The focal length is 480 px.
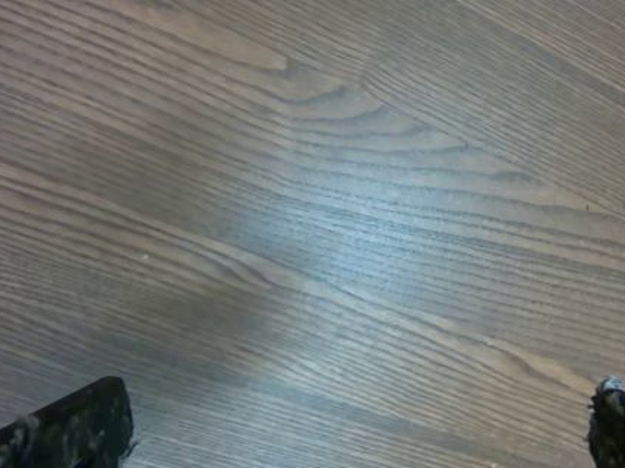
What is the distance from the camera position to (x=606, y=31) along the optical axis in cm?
33.9

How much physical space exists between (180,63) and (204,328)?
160 mm

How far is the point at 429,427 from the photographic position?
31.5 cm

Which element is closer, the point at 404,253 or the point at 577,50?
the point at 404,253

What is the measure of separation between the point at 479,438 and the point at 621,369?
127 millimetres

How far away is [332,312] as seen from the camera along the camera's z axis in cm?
30.6

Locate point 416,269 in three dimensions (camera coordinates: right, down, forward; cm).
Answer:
(7.0, 2.4, 31.4)

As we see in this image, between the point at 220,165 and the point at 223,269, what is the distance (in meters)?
0.06

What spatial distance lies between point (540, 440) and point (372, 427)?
0.13 meters

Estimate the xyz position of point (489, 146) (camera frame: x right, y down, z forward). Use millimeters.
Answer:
(125, -61, 323)

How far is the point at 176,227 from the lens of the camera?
0.965 feet

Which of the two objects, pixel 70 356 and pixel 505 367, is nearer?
pixel 70 356

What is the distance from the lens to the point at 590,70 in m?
0.34

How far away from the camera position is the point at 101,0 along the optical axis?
29.0 cm

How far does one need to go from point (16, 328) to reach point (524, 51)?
14.52 inches

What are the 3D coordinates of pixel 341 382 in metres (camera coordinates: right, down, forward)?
(0.019, 0.096, 0.306)

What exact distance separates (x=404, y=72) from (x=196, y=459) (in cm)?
27.9

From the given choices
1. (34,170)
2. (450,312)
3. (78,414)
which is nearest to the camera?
(78,414)

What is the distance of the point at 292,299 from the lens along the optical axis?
11.92 inches

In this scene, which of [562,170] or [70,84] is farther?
[562,170]

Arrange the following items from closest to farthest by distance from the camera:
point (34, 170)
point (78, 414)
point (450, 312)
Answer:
point (78, 414)
point (34, 170)
point (450, 312)

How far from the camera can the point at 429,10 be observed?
31.9cm

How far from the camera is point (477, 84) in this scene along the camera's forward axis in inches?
12.72
